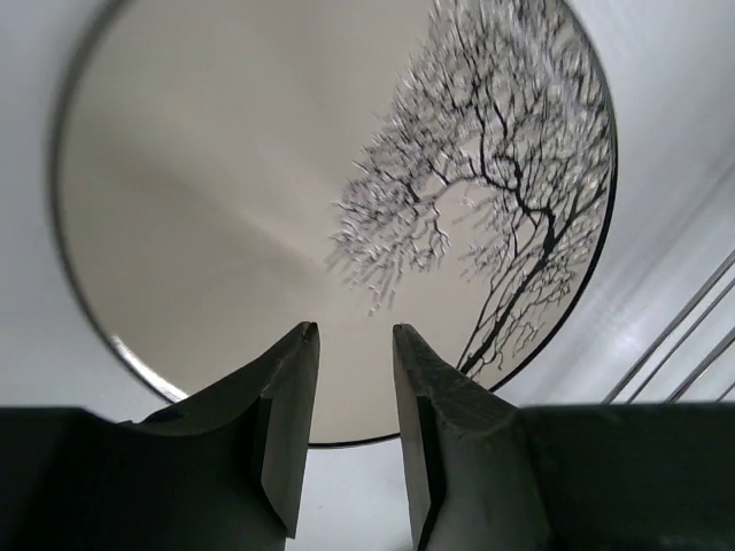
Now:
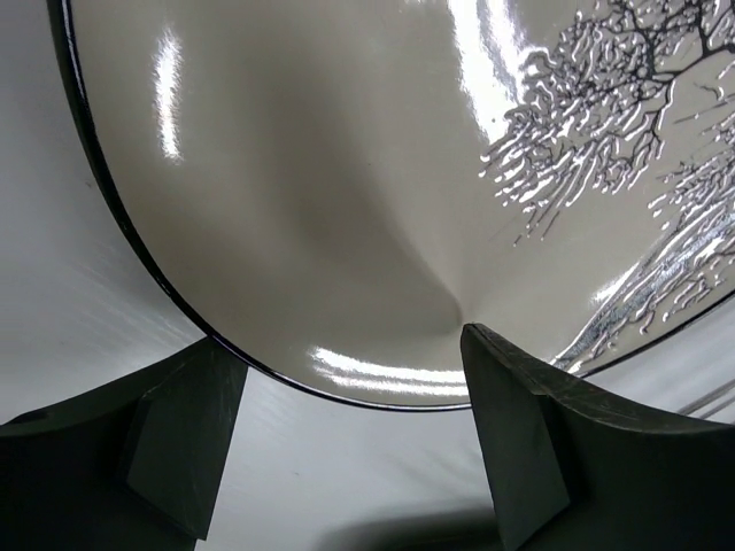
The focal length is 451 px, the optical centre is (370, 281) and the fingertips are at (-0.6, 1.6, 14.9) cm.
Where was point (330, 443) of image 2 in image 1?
[338, 480]
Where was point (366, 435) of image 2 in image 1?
[366, 469]
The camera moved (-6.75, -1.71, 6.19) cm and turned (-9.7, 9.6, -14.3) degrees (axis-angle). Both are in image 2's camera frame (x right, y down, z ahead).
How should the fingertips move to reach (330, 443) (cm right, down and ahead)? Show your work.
Match in image 1: (338, 480)
Lens distortion: small
Corrected for the turn = (338, 480) rotated by (9.7, -9.6, 14.3) degrees = (227, 377)
Disparity in x = 227 - 330 = -103 px
Pixels from centre = 227 - 370 = -143 px
Depth = (focal length * move right - pixels from centre * move ahead) / disparity = (451 * (-6.75) - (-143) * 6.19) / (-103) = (-3044.25 - (-885.17)) / (-103) = -2159.08 / (-103) = 21.0 cm
Right of the camera = (x - centre x) * depth / focal length = (330 - 370) * 21.0 / 451 = -1.9 cm
Down from the camera = (y - centre y) * depth / focal length = (443 - 281) * 21.0 / 451 = 7.5 cm
From the fingertips = (right, down, depth) - fingertips = (-1.9, 7.5, 21.0) - (-0.6, 1.6, 14.9) = (-1.3, 5.9, 6.1) cm
Would the fingertips close on that exact spot? no
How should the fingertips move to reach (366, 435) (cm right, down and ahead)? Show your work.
Match in image 1: (366, 469)
Lens distortion: small
Corrected for the turn = (366, 469) rotated by (9.7, -9.6, 14.3) degrees = (256, 373)
Disparity in x = 256 - 366 = -110 px
Pixels from centre = 256 - 370 = -114 px
Depth = (focal length * move right - pixels from centre * move ahead) / disparity = (451 * (-6.75) - (-114) * 6.19) / (-110) = (-3044.25 - (-705.66)) / (-110) = -2338.59 / (-110) = 21.3 cm
Right of the camera = (x - centre x) * depth / focal length = (366 - 370) * 21.3 / 451 = -0.2 cm
Down from the camera = (y - centre y) * depth / focal length = (435 - 281) * 21.3 / 451 = 7.3 cm
From the fingertips = (right, down, depth) - fingertips = (-0.2, 7.3, 21.3) - (-0.6, 1.6, 14.9) = (0.4, 5.7, 6.4) cm
Would the fingertips close on that exact spot? no
